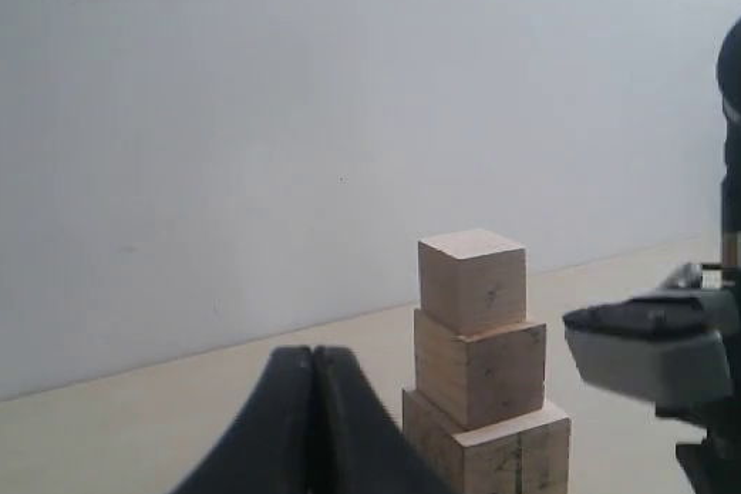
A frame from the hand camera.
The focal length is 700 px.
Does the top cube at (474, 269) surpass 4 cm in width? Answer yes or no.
Yes
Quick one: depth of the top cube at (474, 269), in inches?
I'd say 16.6 in.
